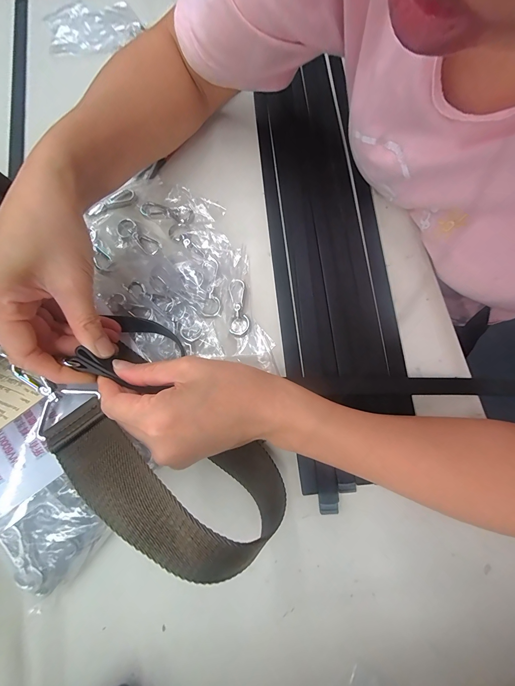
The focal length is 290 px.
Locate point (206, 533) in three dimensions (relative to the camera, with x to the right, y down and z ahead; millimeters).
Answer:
(-27, 102, 156)

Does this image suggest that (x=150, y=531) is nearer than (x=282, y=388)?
Yes

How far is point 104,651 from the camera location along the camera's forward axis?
8.76 inches

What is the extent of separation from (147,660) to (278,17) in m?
0.501

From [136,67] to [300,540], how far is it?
43.4 centimetres

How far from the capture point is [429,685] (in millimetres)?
202

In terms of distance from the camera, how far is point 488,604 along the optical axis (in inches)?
8.79

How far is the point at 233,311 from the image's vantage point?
28.3 cm

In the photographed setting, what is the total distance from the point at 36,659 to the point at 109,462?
0.579 ft

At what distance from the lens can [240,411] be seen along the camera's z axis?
0.623 feet

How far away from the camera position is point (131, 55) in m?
0.260

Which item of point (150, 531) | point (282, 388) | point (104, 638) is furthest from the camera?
point (104, 638)

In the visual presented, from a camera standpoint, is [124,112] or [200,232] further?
[200,232]

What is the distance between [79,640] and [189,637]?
0.276 ft

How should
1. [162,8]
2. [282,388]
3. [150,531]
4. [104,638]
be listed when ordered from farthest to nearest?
[162,8] → [104,638] → [282,388] → [150,531]

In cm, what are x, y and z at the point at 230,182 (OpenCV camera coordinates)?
(-3.0, -18.1, 32.6)

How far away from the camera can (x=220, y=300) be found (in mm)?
285

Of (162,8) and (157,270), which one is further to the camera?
(162,8)

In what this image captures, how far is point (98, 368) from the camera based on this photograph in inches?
8.56

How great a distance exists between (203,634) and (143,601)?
5.4 cm

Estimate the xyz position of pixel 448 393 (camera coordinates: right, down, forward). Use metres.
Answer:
(0.172, 0.046, 0.260)

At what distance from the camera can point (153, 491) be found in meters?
0.166

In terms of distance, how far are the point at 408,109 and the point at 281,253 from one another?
0.477 feet
